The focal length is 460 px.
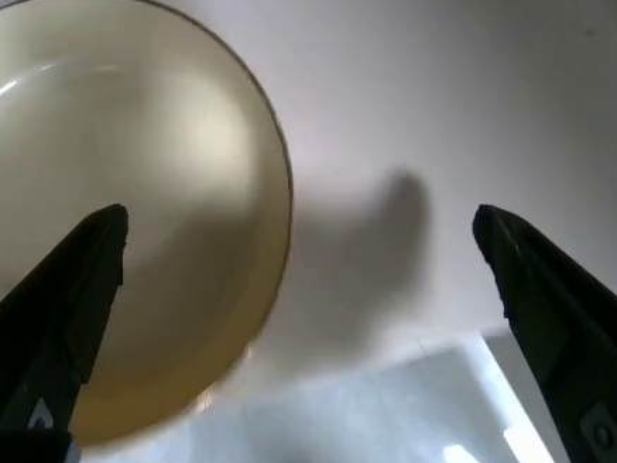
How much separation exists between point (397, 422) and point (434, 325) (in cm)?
44.8

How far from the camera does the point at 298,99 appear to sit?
16.8 centimetres

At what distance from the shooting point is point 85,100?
6.21 inches

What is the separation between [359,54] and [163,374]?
0.430 ft

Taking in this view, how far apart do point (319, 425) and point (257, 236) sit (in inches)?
18.24

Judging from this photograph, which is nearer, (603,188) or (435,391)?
(603,188)

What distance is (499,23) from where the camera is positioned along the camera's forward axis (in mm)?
170

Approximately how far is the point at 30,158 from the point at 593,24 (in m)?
0.204

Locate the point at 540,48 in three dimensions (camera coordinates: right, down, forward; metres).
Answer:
(0.080, -0.064, 0.167)

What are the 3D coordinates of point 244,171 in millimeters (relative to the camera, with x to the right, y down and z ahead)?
(-22, -21, 159)

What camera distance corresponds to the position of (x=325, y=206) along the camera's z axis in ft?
0.532

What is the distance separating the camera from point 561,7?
169 mm

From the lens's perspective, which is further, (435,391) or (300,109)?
(435,391)

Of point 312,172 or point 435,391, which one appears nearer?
point 312,172

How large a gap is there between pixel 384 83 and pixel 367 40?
1.9 cm

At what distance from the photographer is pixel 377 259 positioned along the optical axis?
16.1cm

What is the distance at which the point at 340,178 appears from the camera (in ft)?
0.535

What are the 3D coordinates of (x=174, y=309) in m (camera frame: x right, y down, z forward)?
(-0.046, 0.026, 0.153)

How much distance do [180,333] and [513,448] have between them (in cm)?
53.4

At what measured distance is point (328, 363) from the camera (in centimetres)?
15.8

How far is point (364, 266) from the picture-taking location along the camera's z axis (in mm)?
161
